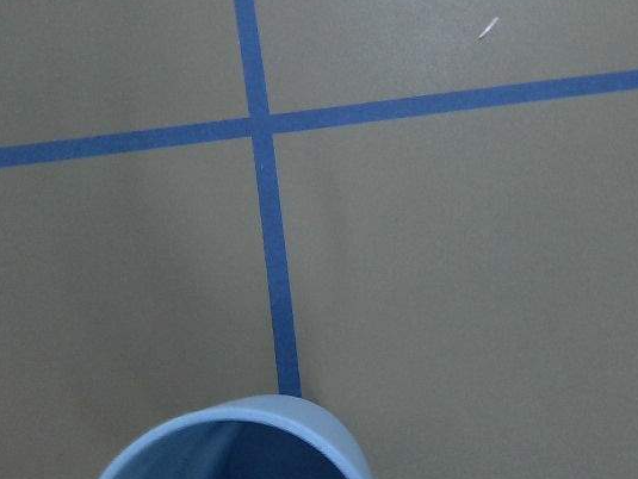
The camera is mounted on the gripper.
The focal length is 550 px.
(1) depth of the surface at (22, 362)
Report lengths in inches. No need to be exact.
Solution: 10 in
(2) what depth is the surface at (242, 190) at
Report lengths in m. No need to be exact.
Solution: 0.27 m
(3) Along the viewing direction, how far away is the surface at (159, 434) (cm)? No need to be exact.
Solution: 17 cm
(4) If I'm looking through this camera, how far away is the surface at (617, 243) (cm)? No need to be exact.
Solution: 26 cm
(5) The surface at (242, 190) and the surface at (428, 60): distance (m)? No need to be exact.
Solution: 0.11 m
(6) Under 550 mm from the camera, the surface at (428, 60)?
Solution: yes
